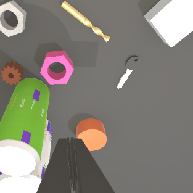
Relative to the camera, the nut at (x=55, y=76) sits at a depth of 26.3 centimeters.
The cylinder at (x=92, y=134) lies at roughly 30.6 centimeters from the camera.
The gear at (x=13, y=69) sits 24.2 centimeters from the camera.
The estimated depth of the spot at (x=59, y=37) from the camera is 24.8 centimeters.
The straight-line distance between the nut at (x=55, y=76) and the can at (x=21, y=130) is 10.9 centimeters.
